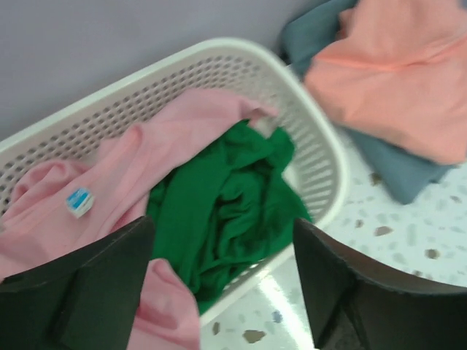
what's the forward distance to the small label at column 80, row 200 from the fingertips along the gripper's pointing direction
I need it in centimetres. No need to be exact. 9 centimetres
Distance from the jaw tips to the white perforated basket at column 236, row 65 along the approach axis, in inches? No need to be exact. 10 inches
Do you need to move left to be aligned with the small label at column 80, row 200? Yep
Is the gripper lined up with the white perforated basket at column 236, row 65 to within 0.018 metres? Nope
